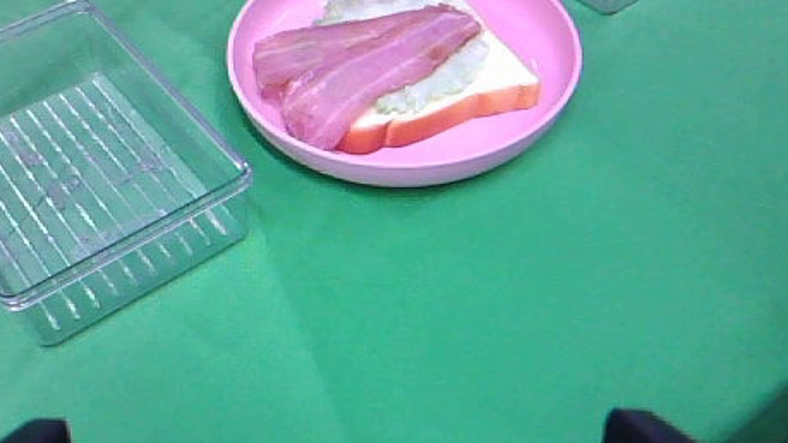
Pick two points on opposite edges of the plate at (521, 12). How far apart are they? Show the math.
Real span ≈ 20.8 cm
Edges: (227, 63), (581, 63)
Apparent span = 581 − 227 = 354 px
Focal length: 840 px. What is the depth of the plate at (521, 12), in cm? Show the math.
Depth = focal length × real span ÷ apparent span = 840 × 20.8 ÷ 354 = 49.4 cm
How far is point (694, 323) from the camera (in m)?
0.42
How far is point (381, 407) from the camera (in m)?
0.40
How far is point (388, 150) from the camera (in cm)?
49.0
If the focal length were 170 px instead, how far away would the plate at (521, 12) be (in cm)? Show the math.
Depth = focal length × real span ÷ apparent span = 170 × 20.8 ÷ 354 = 10.0 cm
